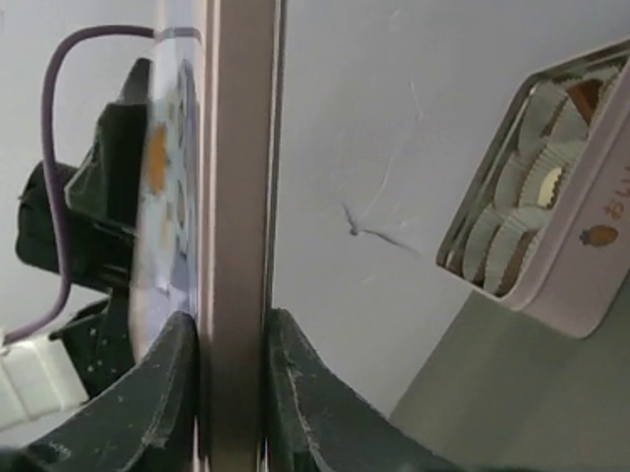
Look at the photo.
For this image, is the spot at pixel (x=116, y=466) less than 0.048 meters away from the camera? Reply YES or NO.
NO

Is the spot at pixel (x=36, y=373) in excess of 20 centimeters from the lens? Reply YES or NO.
YES

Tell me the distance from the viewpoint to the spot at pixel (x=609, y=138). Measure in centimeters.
The depth is 40.7 centimeters.

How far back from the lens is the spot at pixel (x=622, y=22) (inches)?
It's about 23.6 inches away.

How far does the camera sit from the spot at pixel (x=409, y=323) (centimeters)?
Maybe 72.6 centimeters.

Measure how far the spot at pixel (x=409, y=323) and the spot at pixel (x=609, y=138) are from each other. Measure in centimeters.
About 36.1 centimeters, straight-line.

